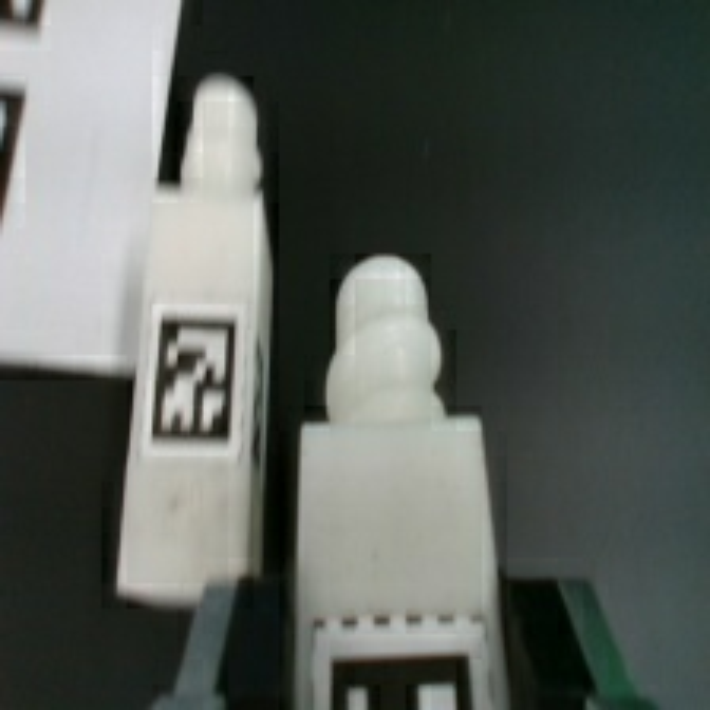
the loose leg at column 198, row 350 further than 21cm from cam
A) No
B) Yes
A
Please tell me the depth of the point at column 128, row 654 as seen from the camera.
A) 9.3cm
B) 14.3cm
B
What is the Euclidean distance between the loose leg at column 198, row 350 and the point at column 626, row 153?
A) 15.9cm
B) 31.8cm
C) 63.7cm
A
Can you tell how far the point at column 144, row 477 is from the camera?
A) 12.4cm
B) 3.9cm
C) 7.0cm
A
